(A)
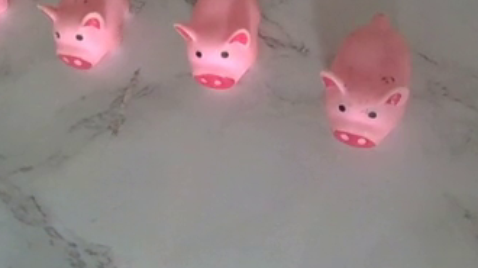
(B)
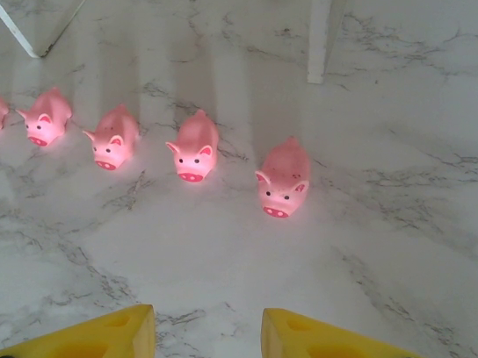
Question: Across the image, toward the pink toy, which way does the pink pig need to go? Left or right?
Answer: right

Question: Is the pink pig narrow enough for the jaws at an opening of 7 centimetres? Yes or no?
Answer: yes

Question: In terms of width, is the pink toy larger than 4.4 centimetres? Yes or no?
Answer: no

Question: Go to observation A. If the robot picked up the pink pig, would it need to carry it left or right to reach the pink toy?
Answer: right

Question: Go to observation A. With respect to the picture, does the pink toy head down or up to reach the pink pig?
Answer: up

